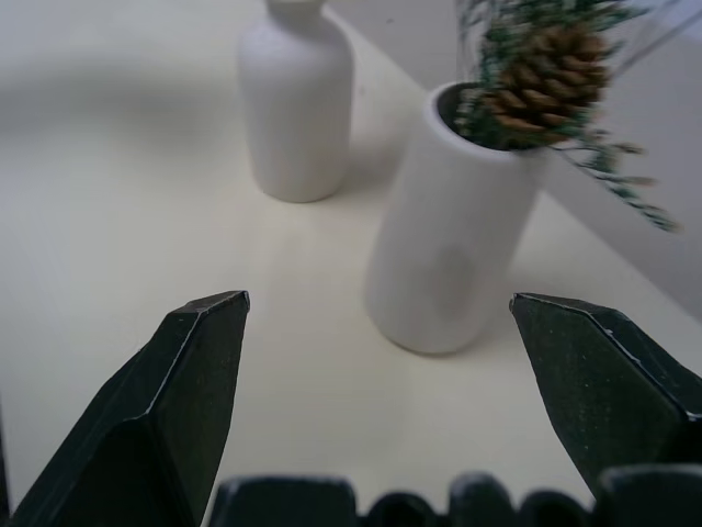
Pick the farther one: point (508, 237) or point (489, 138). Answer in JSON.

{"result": "point (508, 237)"}

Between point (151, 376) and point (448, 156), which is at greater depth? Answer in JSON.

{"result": "point (448, 156)"}

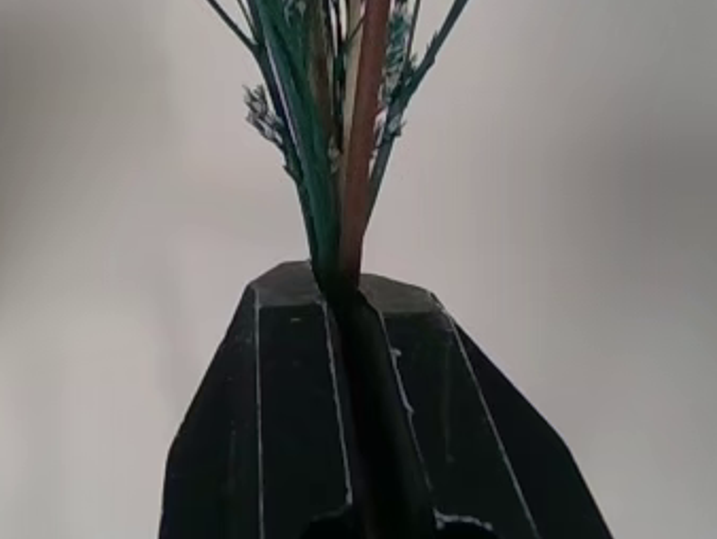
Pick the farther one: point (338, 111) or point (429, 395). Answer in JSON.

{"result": "point (338, 111)"}

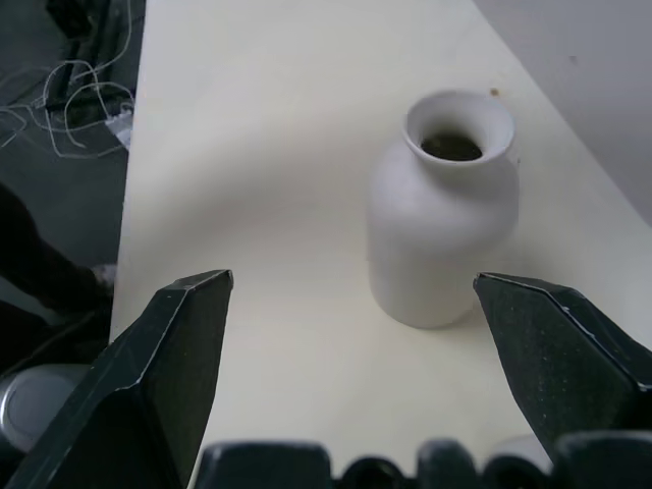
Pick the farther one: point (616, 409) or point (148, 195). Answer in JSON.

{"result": "point (148, 195)"}

